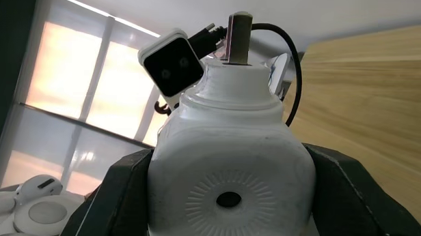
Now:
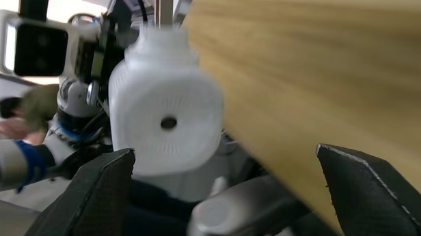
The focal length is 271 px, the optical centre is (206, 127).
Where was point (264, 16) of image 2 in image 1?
[385, 81]
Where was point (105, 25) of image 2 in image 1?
moved
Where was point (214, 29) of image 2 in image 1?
[324, 97]
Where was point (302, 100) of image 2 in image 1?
out of view
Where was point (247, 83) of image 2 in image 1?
[368, 158]
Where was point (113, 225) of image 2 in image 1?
on the gripper
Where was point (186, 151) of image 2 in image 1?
moved
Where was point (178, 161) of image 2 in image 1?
moved
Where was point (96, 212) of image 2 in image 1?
on the gripper
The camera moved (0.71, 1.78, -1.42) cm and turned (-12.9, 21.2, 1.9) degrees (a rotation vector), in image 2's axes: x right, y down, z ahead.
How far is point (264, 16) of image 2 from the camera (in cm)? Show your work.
Match in image 1: (385, 81)
Lens distortion: small
Without the rotation = (385, 81) rotated by (12.9, -21.2, -1.9) degrees = (269, 22)
Parallax in y = 22 - 16 = 6 px, too small to triangulate
Estimated depth ≈ 45.8 cm
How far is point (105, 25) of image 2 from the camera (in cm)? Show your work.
Match in image 1: it moved, so can't triangulate
Estimated depth ≈ 21.3 cm
